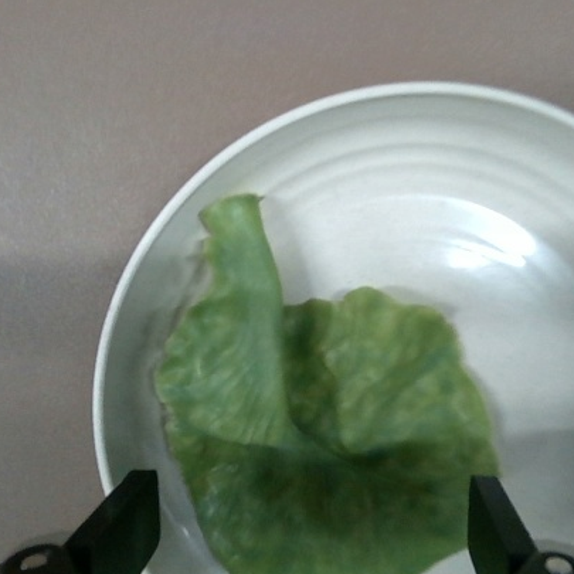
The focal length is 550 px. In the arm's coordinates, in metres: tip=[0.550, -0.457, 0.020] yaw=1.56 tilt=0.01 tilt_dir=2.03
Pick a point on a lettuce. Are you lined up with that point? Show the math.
Lettuce: pixel (318, 445)
Going straight down, the gripper lands at: (314, 498)
Error right in the image ≈ 0.001 m
Error up in the image ≈ 0.015 m
Image right, in the arm's axes = (cos(yaw), sin(yaw)) = (cos(1.56), sin(1.56)) = (0.011, 1.000)
Image up, in the arm's axes = (-sin(yaw), cos(yaw)) = (-1.000, 0.011)
Move = error right * image right + error up * image up = 0.001 * (0.011, 1.000) + 0.015 * (-1.000, 0.011) = (-0.015, 0.001) m
Target = tip + move = (0.550, -0.457) + (-0.015, 0.001) = (0.535, -0.456) m
Distance to move = sqrt((-0.015)^2 + 0.001^2) = 0.015 m
Lined up (within 0.02 m)? 0.015 < 0.02, so yes
